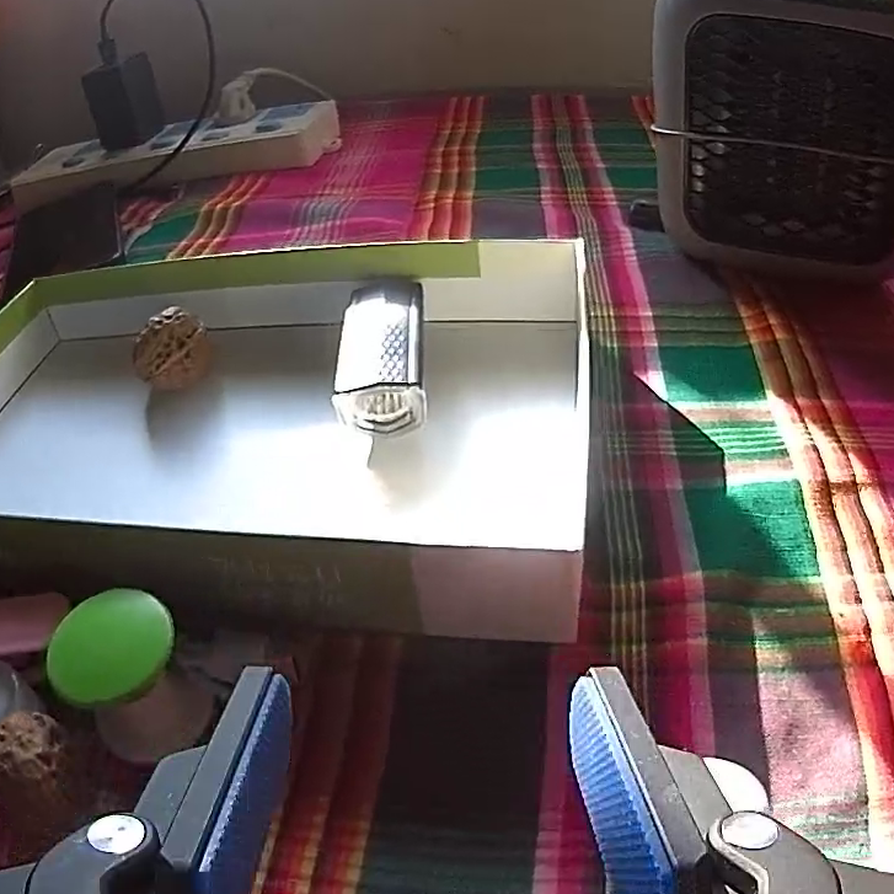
Q1. is the brown walnut more than 2 inches across
A1. Nope

Q2. In the image, to move the brown walnut to the green-capped jar, is the direction down or up?
A2. down

Q3. When the green-capped jar is moved over to the brown walnut, does it end up farther from the camera or closer to it?
A3. farther

Q4. Using the wrist camera's axes, express the position of the brown walnut at (172, 342) relative to the small grey heater at (792, 119) as left/right, up/down and forward/back distances. Give it in inches.
A4. 8.4 to the left / 3.2 down / 0.9 forward

Q5. To get to the small grey heater, must the green-capped jar move right or left in the picture?
A5. right

